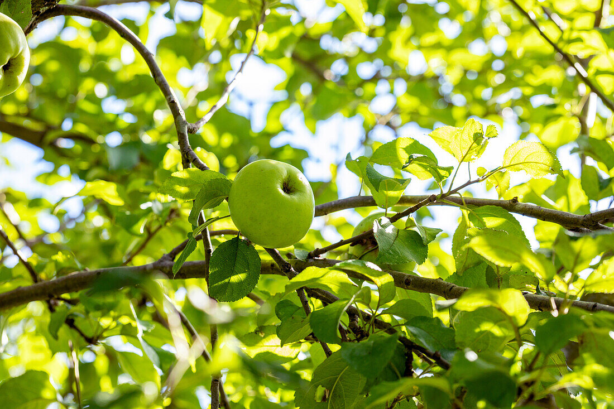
If I'm looking through this camera, how far away is the ripe green apple on branch @ (271, 203)?
A) 22.4 inches
B) 42.0 inches
Answer: A
In this picture, how far from the camera is the thin twig @ (211, 326)?
A) 24.3 inches
B) 12.1 inches
Answer: A
From where this photo was taken, how far away is the thick tree branch @ (148, 61)?
A) 12.4 inches
B) 123.5 inches
C) 26.7 inches
D) 57.4 inches
Answer: C
i need the depth for point (257, 169)
A) 5.3 inches
B) 23.0 inches
C) 2.5 inches
D) 11.0 inches
Answer: B
What's the camera's distance to point (290, 214)?
A) 10.7 inches
B) 48.4 inches
C) 22.7 inches
Answer: C
What's the distance to point (468, 213) from the camera position?
A) 14.6 inches
B) 43.2 inches
C) 74.4 inches
D) 25.1 inches
Answer: D
Range to point (562, 181)?
A) 48.4 inches
B) 31.4 inches
Answer: B
